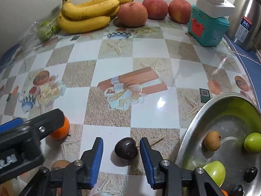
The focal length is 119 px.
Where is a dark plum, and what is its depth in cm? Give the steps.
Pixel: (126, 148)
Opposite edges: (119, 156), (135, 140)
Apparent size = √((135 − 119)² + (156 − 140)²) = 23 px
Real size ≈ 2.6 cm
Distance = focal length × real size / apparent size = 119 × 2.6 / 23 = 13.5 cm
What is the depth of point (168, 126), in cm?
14.8
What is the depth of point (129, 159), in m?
0.127
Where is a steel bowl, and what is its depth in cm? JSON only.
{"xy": [199, 113], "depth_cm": 11.5}
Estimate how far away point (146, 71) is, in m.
0.182
